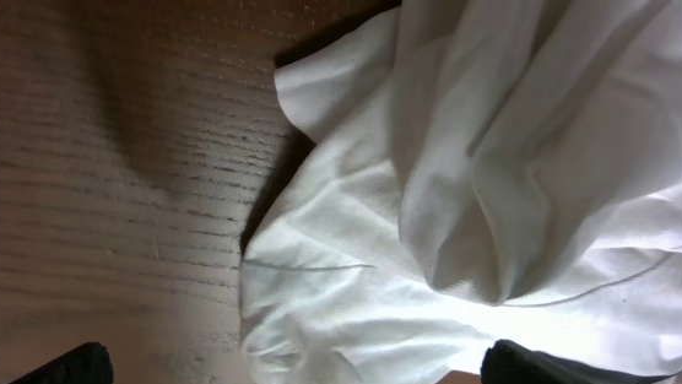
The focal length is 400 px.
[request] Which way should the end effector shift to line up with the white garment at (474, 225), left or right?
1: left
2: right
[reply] 2
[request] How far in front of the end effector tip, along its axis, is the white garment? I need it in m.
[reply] 0.010 m
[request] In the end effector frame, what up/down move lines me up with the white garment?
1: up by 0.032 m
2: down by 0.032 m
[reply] 1
